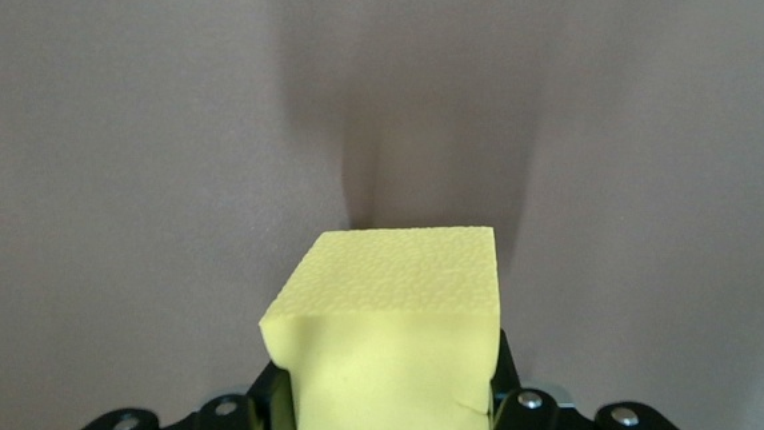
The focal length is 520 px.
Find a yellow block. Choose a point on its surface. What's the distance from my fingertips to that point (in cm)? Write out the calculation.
Where the fingertips would meet: at (395, 353), depth: about 16.4 cm
Yellow block: at (383, 323), depth: about 11.9 cm
Forward = object depth - fingertip depth = 11.9 - 16.4 = -4.5 cm
Right of the fingertips: about 0.0 cm
Down from the fingertips: about -2.3 cm
Distance = sqrt(forward^2 + right^2 + down^2) = sqrt((-4.5)^2 + 0.0^2 + (-2.3)^2) = 5.1 cm
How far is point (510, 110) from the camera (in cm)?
19.7
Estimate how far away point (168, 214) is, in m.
0.20
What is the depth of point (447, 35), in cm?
18.5
